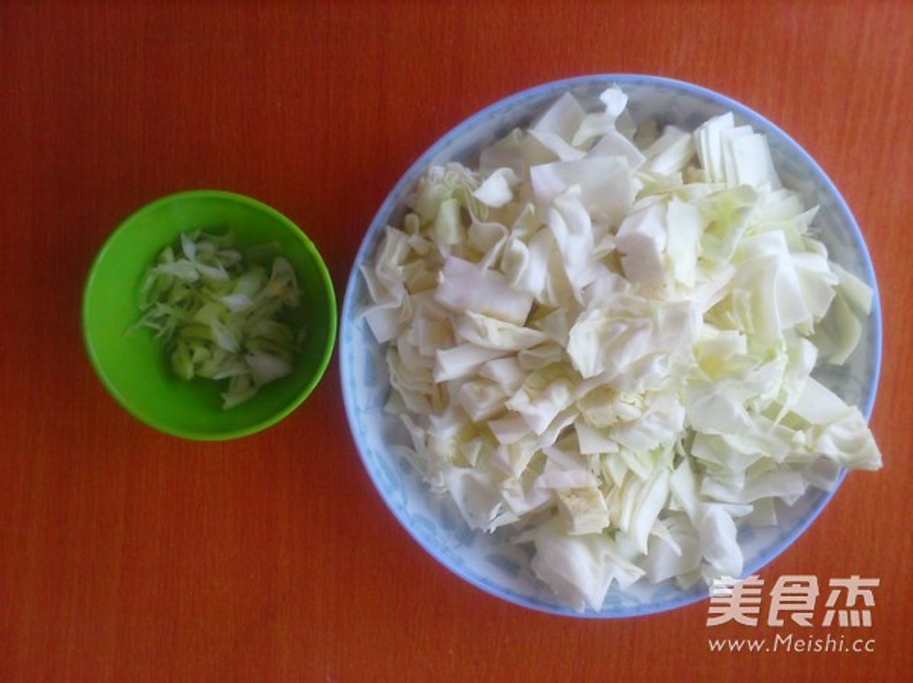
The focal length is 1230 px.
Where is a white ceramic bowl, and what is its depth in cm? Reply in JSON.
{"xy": [372, 371], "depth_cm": 50.9}
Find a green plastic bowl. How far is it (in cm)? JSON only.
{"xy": [146, 355], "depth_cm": 52.3}
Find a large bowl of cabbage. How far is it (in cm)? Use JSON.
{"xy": [609, 344], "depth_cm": 46.7}
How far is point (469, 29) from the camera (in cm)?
52.9
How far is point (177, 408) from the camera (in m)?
0.516
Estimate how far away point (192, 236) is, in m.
0.519
